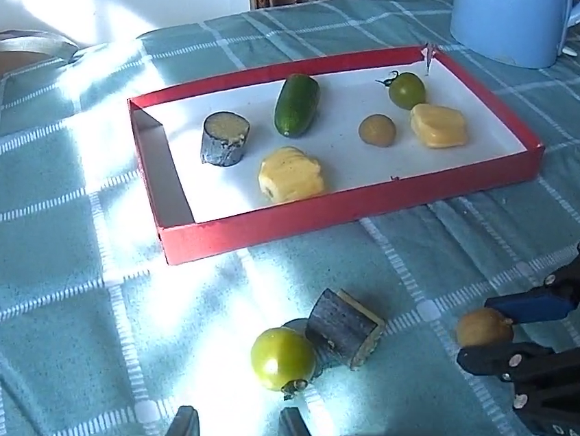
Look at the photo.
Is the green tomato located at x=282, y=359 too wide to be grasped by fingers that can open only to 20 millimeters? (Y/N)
Y.
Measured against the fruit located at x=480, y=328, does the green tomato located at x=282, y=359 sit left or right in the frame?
left
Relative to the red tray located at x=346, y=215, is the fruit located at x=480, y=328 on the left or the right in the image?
right
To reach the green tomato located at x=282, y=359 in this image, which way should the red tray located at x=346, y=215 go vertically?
down
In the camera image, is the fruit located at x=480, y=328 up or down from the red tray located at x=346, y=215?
down
